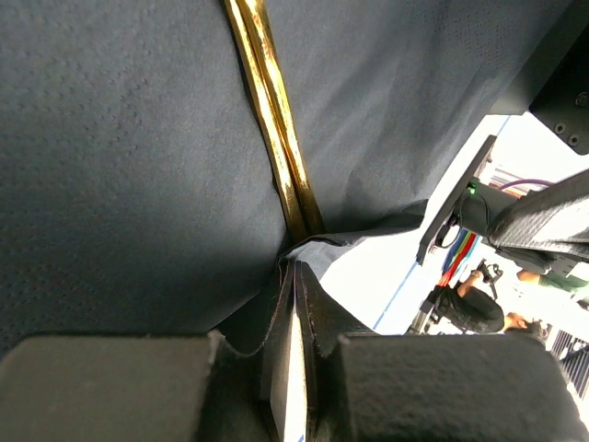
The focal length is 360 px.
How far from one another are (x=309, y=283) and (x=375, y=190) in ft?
0.230

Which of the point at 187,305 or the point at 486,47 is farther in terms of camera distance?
the point at 486,47

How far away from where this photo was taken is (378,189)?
0.169 meters

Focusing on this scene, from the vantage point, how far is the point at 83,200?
61mm

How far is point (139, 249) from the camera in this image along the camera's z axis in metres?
0.076

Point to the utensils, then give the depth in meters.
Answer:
(276, 138), 0.096 meters

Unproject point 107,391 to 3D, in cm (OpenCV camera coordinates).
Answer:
(-1.6, 1.4, 3.1)

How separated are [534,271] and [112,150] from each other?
1.554 feet

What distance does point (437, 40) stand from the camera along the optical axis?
141 mm

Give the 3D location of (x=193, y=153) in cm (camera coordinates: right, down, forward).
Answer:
(-2.2, -1.6, 7.7)

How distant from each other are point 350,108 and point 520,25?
0.093 metres

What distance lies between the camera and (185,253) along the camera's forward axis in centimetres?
9.0

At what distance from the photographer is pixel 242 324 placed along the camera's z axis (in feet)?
0.272

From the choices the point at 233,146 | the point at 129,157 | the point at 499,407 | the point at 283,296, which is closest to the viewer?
the point at 499,407

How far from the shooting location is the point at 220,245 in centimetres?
10.0

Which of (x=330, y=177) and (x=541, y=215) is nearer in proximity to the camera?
(x=541, y=215)

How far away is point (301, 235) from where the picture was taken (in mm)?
134

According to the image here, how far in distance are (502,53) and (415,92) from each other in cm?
4.6
